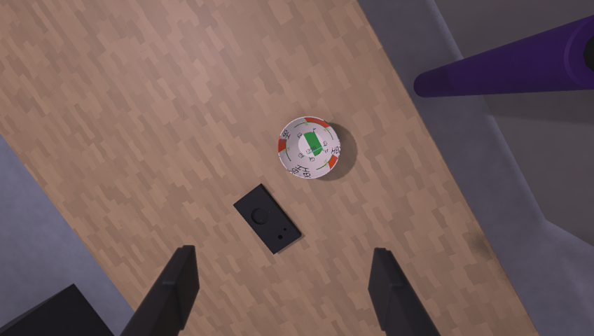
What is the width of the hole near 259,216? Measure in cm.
2.9
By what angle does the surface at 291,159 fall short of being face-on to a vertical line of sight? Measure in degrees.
56
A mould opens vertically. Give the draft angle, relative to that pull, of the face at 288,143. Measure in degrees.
36
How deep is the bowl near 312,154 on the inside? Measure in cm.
3.5
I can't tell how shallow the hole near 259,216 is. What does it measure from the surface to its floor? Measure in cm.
0.7
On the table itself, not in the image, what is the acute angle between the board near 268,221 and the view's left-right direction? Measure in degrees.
52
